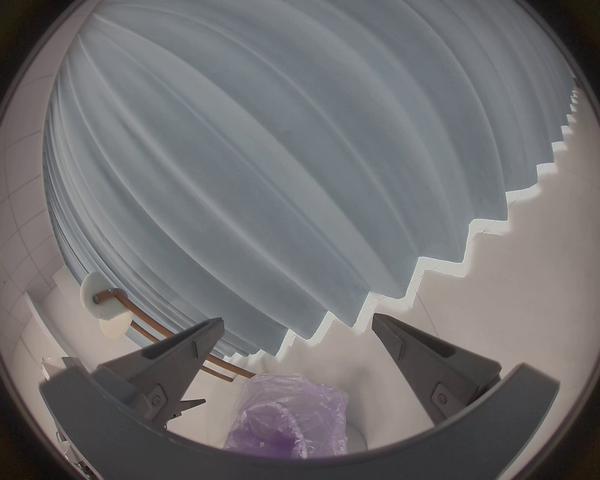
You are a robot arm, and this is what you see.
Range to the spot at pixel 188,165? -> Looks like 29.9 cm.
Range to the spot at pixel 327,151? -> Looks like 28.3 cm.
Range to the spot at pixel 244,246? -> Looks like 48.6 cm.
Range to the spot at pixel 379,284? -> Looks like 44.4 cm.
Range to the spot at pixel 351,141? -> Looks like 28.1 cm.
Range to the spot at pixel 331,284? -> Looks like 45.6 cm.
